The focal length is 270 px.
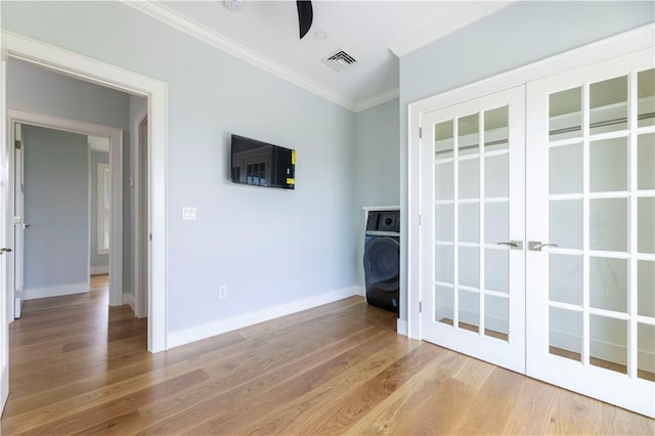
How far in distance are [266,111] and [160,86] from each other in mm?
990

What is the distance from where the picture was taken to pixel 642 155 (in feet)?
5.12

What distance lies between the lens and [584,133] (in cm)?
167

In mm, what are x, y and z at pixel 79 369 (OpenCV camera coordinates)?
(-1705, 1044, 1867)

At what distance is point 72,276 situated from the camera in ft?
12.6

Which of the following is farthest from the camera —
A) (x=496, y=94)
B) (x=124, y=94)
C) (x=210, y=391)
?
(x=124, y=94)

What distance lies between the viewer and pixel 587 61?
1.64 metres

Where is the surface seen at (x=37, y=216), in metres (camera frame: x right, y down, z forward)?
(-3.89, -0.02, 3.64)

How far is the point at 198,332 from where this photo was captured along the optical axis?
2369 millimetres

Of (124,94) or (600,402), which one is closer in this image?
(600,402)

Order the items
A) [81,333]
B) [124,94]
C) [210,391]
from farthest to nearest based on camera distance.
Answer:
[124,94] > [81,333] > [210,391]

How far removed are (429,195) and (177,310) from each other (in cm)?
234

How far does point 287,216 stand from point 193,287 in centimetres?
117

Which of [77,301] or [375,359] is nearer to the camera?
[375,359]

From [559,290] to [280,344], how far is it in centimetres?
207

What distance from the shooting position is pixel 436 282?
2316 mm

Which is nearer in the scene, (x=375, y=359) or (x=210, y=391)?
(x=210, y=391)

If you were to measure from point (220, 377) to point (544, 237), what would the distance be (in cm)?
235

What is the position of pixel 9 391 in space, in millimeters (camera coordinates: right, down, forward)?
(-1888, 1031, 1615)

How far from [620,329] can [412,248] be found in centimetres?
133

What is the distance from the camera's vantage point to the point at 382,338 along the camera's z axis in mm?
2445

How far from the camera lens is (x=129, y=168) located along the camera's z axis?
135 inches

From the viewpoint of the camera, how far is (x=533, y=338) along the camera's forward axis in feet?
5.99
